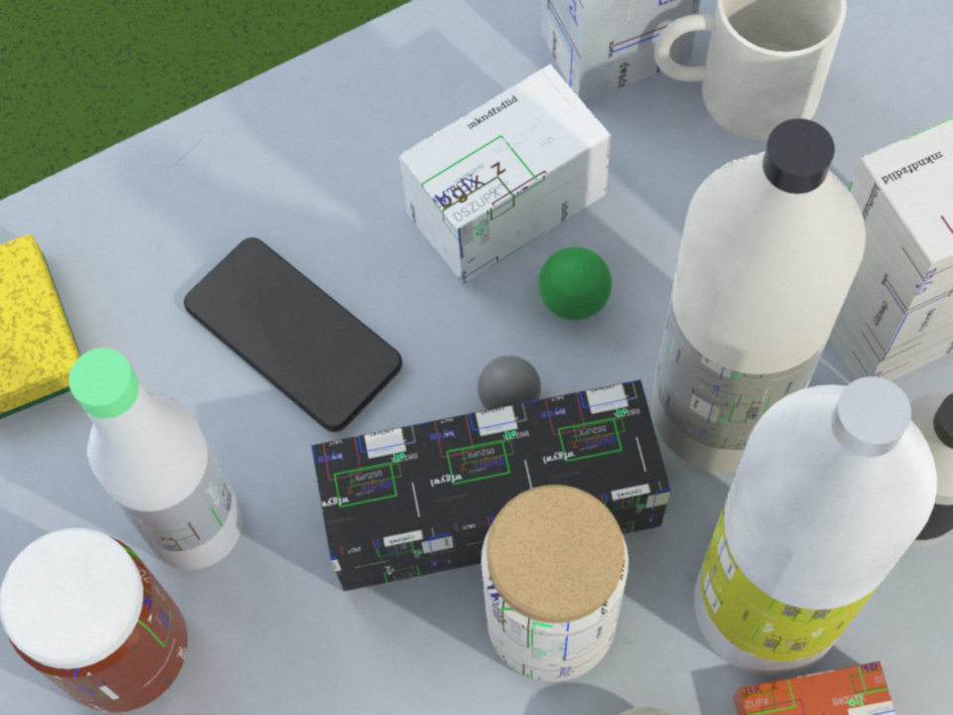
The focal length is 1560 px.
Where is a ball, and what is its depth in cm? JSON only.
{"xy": [508, 382], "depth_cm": 95.0}
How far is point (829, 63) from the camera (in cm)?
100.8
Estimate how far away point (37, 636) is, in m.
0.81
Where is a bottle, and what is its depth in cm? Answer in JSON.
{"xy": [813, 523], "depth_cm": 69.0}
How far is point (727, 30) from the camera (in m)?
0.98
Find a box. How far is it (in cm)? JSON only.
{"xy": [474, 471], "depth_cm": 89.4}
